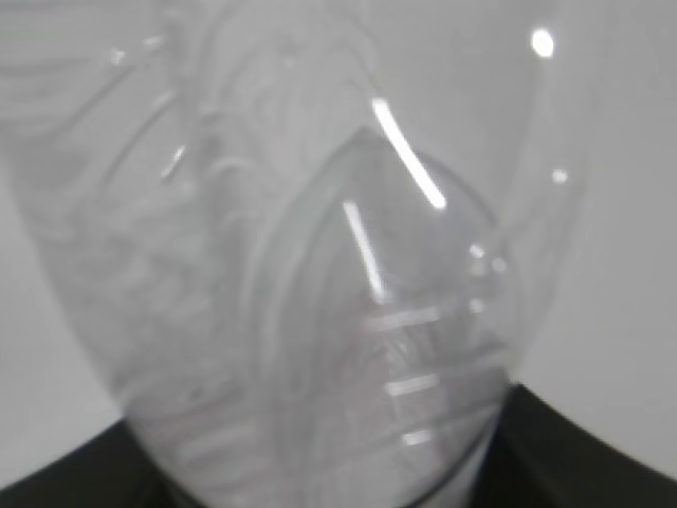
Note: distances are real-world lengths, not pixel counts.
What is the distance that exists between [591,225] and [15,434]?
0.338 metres

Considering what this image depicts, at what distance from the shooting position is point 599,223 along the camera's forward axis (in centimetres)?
31.1

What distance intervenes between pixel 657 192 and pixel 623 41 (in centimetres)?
10.4

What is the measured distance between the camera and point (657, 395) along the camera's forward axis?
0.945 feet

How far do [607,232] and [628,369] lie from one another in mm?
79

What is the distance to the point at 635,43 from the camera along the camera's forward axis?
337 mm

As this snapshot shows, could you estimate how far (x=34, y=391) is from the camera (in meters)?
0.283

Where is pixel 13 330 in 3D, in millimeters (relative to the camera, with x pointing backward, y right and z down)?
(-270, -169, 49)

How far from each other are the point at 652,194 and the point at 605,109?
0.205 feet

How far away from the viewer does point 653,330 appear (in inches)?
11.59

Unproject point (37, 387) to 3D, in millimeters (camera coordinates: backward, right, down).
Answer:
(-285, -165, 83)

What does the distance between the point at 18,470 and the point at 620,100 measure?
406 mm

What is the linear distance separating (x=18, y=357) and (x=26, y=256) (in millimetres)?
53

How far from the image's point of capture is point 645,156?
1.037ft

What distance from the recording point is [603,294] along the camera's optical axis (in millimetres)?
299

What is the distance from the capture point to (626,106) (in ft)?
1.074

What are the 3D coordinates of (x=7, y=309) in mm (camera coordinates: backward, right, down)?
(-267, -170, 38)

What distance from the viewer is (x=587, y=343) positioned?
294mm
